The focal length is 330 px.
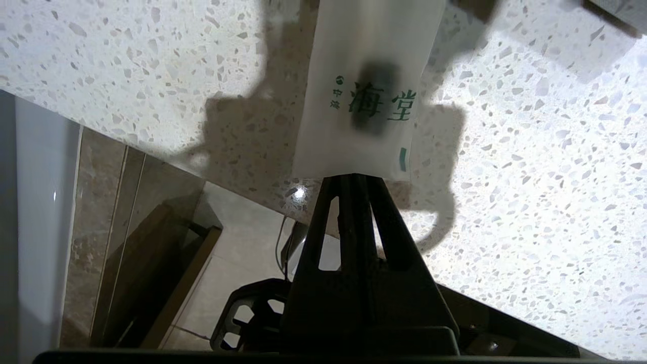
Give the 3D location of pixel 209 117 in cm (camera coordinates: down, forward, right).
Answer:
(-3.3, 15.3, -5.4)

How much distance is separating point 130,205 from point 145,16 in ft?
1.729

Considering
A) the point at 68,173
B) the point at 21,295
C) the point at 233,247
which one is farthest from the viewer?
the point at 233,247

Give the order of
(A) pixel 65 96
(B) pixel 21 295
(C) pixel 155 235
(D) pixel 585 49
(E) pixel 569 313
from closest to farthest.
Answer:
(D) pixel 585 49 < (A) pixel 65 96 < (E) pixel 569 313 < (B) pixel 21 295 < (C) pixel 155 235

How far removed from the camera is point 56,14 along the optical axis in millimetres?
136

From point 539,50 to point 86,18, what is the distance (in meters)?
0.184

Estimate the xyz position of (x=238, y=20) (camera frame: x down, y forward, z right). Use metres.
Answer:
(-0.067, 0.131, -0.034)

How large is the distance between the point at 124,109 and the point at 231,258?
1341 millimetres

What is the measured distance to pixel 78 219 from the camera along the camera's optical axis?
53.0 cm

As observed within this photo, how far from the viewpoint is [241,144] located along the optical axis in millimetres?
159

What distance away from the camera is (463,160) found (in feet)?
0.504

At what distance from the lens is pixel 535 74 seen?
13.2 centimetres

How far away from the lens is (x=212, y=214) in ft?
4.213

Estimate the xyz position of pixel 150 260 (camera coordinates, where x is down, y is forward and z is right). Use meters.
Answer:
(0.208, 0.932, -0.492)

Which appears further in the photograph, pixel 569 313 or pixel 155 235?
pixel 155 235

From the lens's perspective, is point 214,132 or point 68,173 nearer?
point 214,132

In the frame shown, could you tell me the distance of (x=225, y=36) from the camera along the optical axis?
135 millimetres

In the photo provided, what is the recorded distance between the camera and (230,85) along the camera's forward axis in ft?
0.476

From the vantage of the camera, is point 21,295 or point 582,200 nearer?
point 582,200

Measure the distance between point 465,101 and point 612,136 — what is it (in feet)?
0.219

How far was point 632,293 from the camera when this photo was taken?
185mm

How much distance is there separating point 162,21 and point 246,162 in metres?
0.069
